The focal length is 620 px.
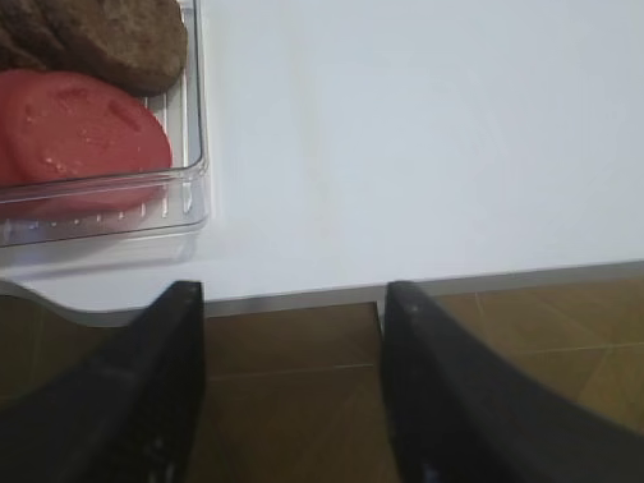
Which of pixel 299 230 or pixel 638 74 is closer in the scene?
pixel 299 230

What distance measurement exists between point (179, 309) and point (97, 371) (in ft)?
0.070

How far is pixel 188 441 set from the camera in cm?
11.1

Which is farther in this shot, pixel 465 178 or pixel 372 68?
pixel 372 68

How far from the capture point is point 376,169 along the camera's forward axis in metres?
0.335

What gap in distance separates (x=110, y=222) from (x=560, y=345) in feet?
3.557

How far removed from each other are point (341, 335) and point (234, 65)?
89.3cm

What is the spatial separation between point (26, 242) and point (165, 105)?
0.108m

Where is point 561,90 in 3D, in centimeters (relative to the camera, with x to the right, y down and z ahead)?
(13.9, -8.8, 36.7)

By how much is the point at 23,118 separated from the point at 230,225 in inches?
4.31

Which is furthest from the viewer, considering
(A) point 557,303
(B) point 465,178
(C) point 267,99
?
(A) point 557,303

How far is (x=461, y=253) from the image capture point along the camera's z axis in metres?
0.308

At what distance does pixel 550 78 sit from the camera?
372 mm

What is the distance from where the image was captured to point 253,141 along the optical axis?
1.132 ft

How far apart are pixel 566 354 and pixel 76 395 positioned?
124.5 centimetres

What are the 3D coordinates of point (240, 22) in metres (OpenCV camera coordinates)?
(-0.053, -0.144, 0.399)

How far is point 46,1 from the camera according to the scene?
30.9 centimetres

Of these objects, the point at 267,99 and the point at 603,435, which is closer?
the point at 603,435

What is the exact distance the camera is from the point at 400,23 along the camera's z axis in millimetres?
398

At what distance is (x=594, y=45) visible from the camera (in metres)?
0.387

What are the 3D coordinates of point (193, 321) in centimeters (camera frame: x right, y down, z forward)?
(-2.2, 1.4, 10.8)

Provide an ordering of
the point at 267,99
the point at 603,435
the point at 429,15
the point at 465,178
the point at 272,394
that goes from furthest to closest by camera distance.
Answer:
1. the point at 272,394
2. the point at 429,15
3. the point at 267,99
4. the point at 465,178
5. the point at 603,435

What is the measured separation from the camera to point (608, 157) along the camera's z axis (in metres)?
0.341
